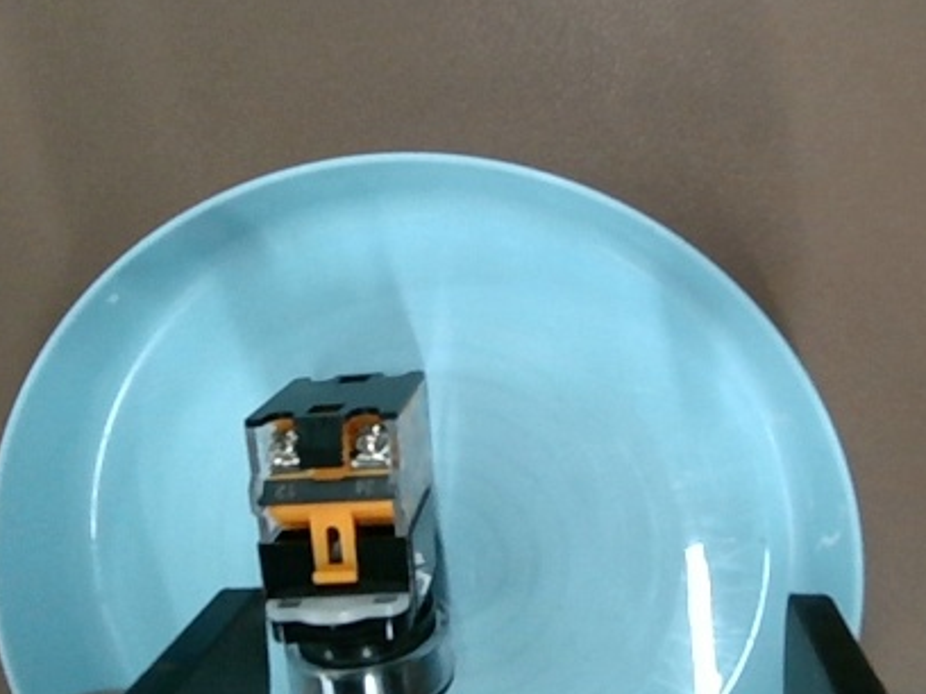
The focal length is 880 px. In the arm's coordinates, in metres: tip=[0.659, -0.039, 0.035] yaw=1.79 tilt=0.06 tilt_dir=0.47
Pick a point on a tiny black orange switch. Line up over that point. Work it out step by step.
Tiny black orange switch: at (341, 529)
Where the gripper would land: (533, 557)
Error right in the picture ≈ -0.034 m
Error up in the picture ≈ 0.020 m
Picture right, in the arm's axes = (cos(yaw), sin(yaw)) = (cos(1.79), sin(1.79)) = (-0.217, 0.976)
Picture up, in the arm's axes = (-sin(yaw), cos(yaw)) = (-0.976, -0.217)
Move = error right * picture right + error up * picture up = -0.034 * (-0.217, 0.976) + 0.020 * (-0.976, -0.217) = (-0.012, -0.038) m
Goal = tip + move = (0.659, -0.039) + (-0.012, -0.038) = (0.647, -0.077) m
Distance to move = sqrt((-0.012)^2 + (-0.038)^2) = 0.040 m
Lined up already (within 0.02 m)? 0.040 >= 0.02, so no
